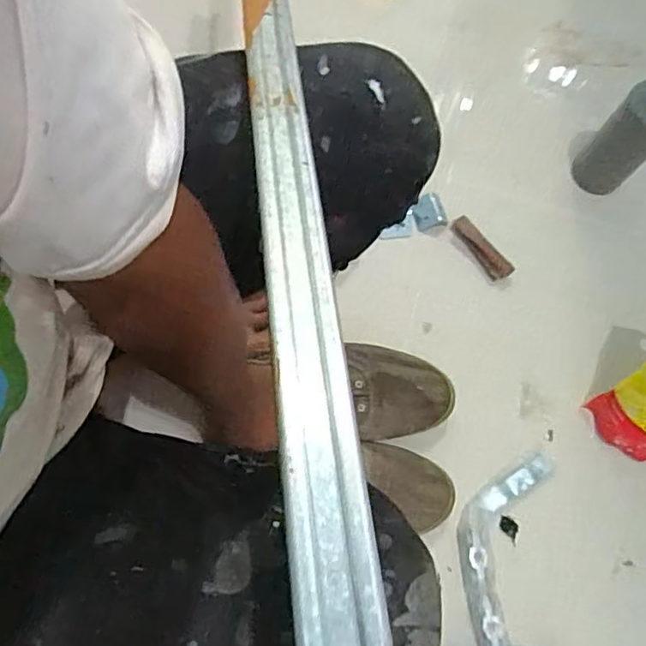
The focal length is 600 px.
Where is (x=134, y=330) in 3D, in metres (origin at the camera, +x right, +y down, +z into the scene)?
(-0.118, 0.005, 0.378)

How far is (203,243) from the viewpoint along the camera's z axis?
34.0 centimetres

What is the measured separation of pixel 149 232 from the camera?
0.878 ft

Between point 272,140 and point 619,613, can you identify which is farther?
point 619,613

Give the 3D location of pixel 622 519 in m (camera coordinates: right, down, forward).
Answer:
(0.389, 0.255, 0.785)

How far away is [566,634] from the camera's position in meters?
0.761

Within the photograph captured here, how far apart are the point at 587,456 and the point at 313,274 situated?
0.664 meters

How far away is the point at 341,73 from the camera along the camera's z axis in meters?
0.406

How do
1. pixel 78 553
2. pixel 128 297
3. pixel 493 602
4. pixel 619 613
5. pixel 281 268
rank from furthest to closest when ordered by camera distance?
pixel 619 613
pixel 493 602
pixel 128 297
pixel 78 553
pixel 281 268

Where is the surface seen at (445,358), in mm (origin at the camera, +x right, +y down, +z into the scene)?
(161, 47, 791)

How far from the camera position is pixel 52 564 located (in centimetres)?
30.7

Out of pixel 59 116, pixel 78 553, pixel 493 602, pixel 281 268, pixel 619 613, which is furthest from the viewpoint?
pixel 619 613

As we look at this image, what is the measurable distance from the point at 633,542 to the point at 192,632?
68.7 centimetres

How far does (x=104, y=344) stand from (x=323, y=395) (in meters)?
0.221

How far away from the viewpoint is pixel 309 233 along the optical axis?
279 mm

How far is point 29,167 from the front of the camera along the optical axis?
19.8cm

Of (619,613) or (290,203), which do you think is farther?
(619,613)

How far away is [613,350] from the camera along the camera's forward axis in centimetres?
80.0

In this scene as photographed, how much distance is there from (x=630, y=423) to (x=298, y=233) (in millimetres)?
600

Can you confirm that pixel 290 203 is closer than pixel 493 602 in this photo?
Yes

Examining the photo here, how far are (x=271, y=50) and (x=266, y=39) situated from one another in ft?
0.041

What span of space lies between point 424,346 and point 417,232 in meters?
0.161

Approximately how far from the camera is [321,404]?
0.236m
